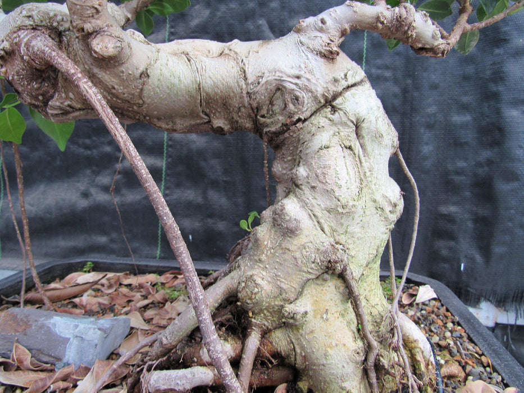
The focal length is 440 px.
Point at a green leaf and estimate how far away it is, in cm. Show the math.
Location: (54, 129)
Edges: (29, 112), (68, 139)
Size in pixels = √((68 - 29)² + (139 - 112)²) = 47 px
Real size ≈ 5.8 cm
Depth = focal length × real size / size in pixels = 440 × 5.8 / 47 = 54.3 cm
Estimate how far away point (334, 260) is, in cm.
38.1
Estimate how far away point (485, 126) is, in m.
0.683
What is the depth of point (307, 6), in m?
0.714
